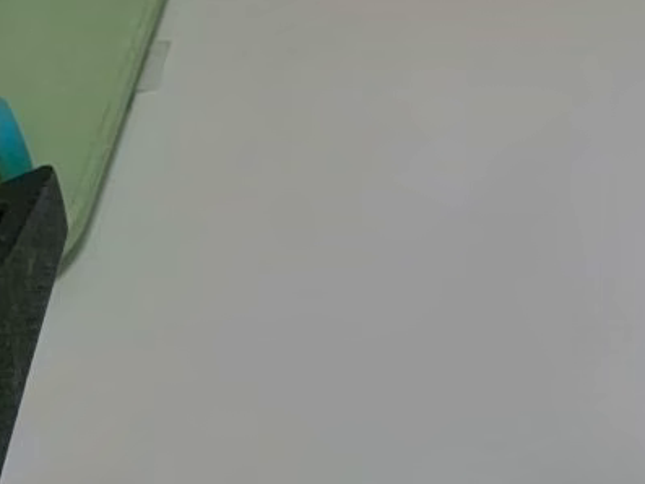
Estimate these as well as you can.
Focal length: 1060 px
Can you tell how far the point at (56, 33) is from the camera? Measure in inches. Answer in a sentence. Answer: In this image, the depth of the point at (56, 33) is roughly 15.0 inches.
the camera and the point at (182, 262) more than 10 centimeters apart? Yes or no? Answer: yes
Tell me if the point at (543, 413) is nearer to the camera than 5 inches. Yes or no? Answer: no
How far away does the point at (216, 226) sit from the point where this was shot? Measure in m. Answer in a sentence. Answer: The range from the camera to the point at (216, 226) is 0.295 meters.
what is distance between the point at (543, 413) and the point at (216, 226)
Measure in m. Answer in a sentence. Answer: In the real scene, the point at (543, 413) and the point at (216, 226) are separated by 0.108 meters, point to point.
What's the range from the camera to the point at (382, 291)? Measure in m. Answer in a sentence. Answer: The depth of the point at (382, 291) is 0.268 meters.
